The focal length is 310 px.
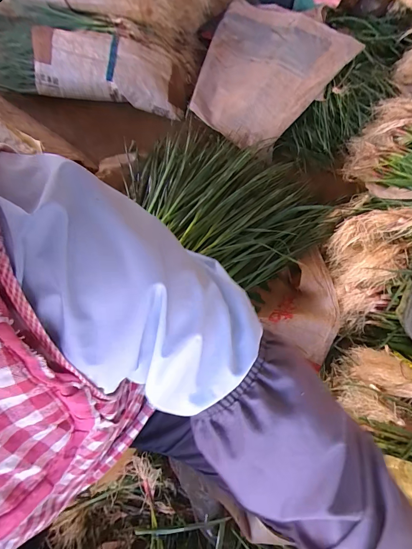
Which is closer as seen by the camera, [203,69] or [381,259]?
[381,259]

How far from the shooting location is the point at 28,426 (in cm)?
17.5

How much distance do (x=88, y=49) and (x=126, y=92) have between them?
16.0 cm

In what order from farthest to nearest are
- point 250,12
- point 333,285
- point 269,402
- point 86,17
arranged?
point 250,12
point 86,17
point 333,285
point 269,402

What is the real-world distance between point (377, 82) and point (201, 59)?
2.234ft

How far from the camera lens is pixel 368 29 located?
43.25 inches

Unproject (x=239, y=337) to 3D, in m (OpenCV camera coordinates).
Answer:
(0.022, 0.042, 0.202)

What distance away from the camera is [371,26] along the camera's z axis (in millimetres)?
1107

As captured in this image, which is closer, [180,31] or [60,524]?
[60,524]

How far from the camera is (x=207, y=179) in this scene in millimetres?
828

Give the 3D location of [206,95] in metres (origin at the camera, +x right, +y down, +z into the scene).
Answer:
(0.001, -0.643, 1.097)

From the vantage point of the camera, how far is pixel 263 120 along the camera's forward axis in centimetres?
103.7

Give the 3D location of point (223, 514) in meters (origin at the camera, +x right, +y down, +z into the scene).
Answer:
(0.036, 0.480, 0.614)

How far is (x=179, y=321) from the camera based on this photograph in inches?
6.83

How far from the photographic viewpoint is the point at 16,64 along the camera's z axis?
1084 mm

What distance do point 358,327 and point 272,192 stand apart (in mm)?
424

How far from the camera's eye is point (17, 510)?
0.618 feet

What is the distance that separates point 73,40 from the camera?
972 millimetres

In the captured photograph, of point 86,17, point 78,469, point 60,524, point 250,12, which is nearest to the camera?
point 78,469

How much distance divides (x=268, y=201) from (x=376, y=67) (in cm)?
67.9

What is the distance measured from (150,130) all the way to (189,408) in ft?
3.839

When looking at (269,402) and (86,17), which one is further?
(86,17)

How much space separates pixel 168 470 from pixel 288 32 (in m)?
1.368
